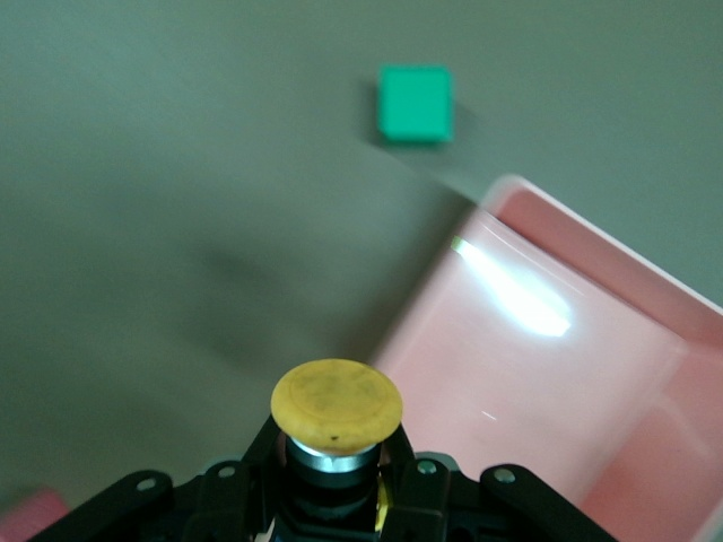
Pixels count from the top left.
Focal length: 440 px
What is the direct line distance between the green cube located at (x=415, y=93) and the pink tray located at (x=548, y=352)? Looks like 242 millimeters.
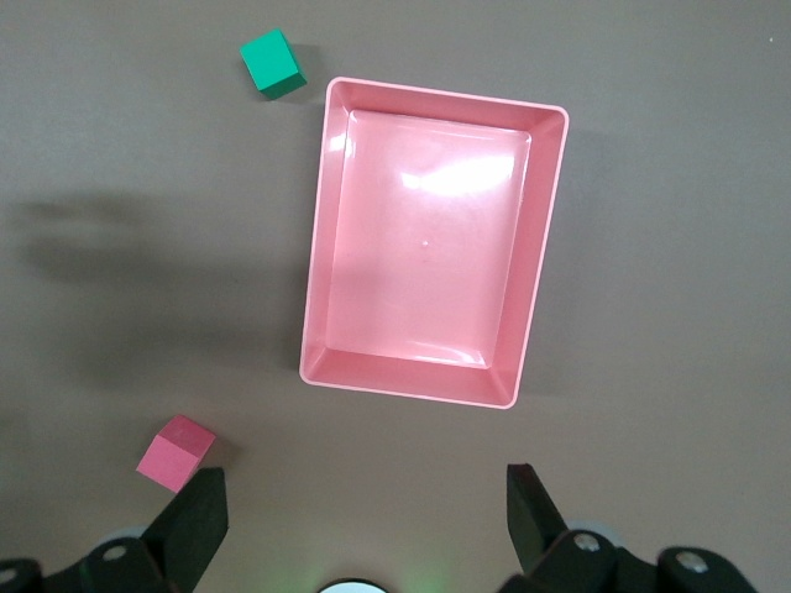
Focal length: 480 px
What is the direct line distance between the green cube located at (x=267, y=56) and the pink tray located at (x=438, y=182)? Looks like 234 millimeters.
